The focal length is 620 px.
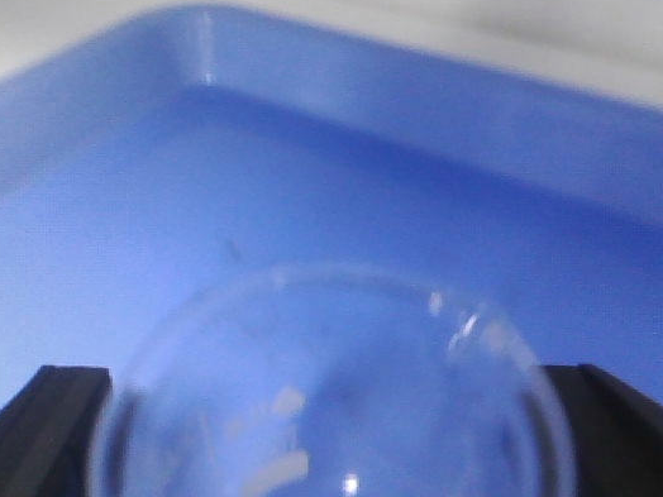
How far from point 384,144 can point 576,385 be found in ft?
0.585

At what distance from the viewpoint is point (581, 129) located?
0.757 ft

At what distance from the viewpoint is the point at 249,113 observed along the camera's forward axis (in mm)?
280

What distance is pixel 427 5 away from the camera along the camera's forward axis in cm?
36.2

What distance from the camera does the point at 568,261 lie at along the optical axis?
21.3 cm

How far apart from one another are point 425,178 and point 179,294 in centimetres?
10.5

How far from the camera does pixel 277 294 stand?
21.2 centimetres

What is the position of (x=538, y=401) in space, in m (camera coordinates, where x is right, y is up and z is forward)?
(0.029, -0.022, 0.091)

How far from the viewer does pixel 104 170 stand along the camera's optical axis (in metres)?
0.249

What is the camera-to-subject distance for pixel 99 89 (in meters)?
0.260

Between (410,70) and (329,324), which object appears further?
(410,70)

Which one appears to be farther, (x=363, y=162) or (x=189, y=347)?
(x=363, y=162)

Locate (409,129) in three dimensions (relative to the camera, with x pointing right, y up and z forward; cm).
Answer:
(3.2, 4.9, 25.9)

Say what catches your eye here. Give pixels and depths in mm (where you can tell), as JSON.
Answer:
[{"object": "tray floor", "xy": [420, 214], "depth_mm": 230}, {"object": "beaker", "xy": [332, 430]}]

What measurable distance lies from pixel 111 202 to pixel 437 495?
6.37 inches

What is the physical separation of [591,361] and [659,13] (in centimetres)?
20.6

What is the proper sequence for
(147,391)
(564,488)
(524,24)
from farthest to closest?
(524,24)
(147,391)
(564,488)

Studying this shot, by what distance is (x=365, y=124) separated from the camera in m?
0.267
